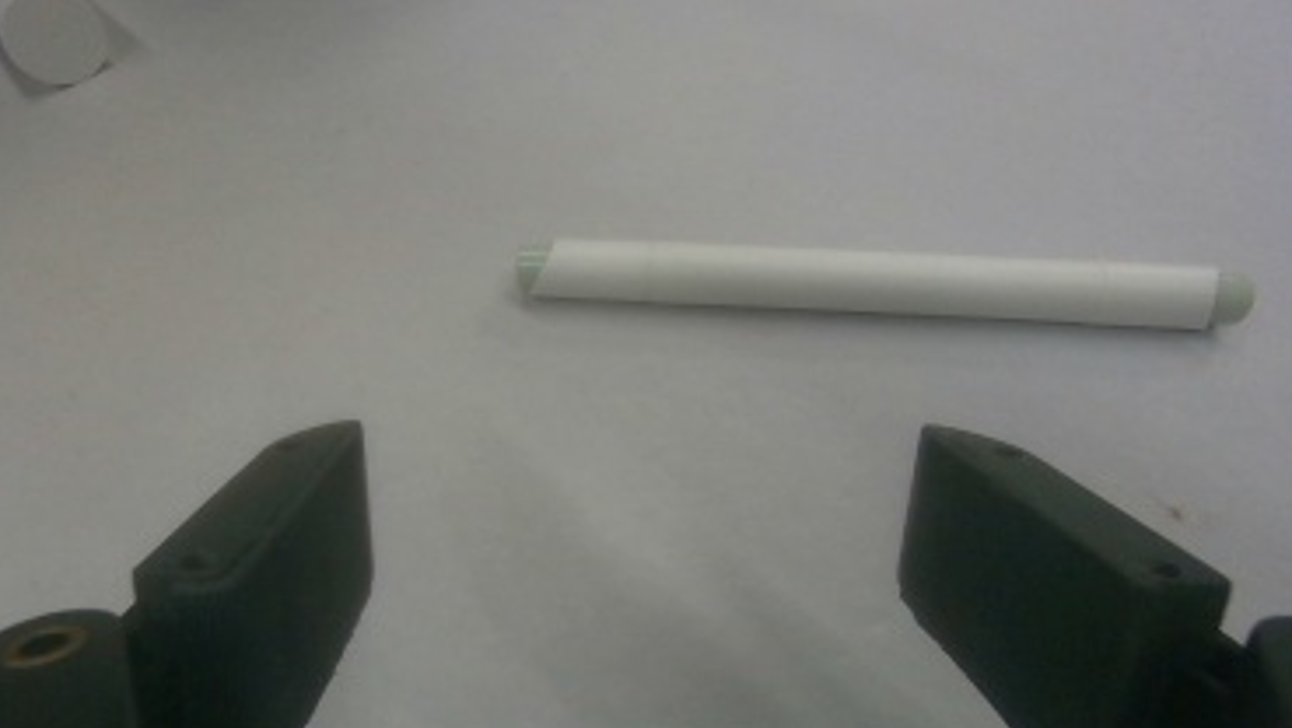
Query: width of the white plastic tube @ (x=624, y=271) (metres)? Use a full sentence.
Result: For the white plastic tube @ (x=624, y=271), the width is 0.012 m.
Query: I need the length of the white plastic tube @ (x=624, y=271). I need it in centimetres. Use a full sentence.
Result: The actual length of the white plastic tube @ (x=624, y=271) is close to 14.6 cm.
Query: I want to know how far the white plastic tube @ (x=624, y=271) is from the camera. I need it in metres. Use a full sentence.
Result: The distance between the lens and the white plastic tube @ (x=624, y=271) is 0.161 m.
